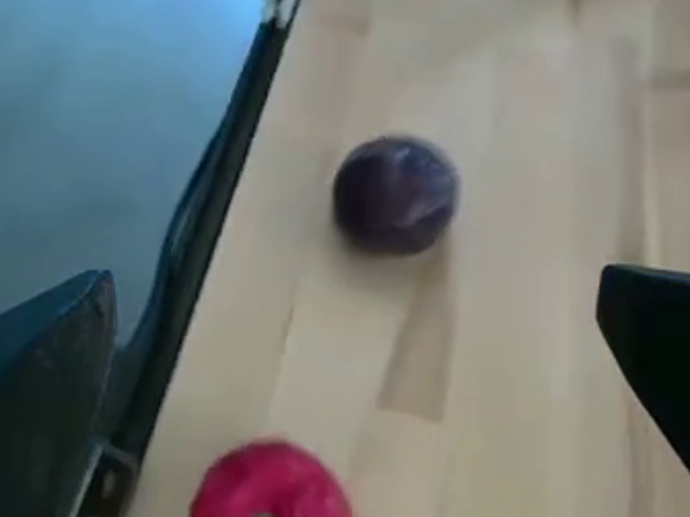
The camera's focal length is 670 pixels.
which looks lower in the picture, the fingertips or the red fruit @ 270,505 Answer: the red fruit @ 270,505
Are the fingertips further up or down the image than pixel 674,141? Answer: down
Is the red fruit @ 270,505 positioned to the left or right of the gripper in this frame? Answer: left
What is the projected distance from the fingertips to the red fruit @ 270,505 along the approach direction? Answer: 0.093 m
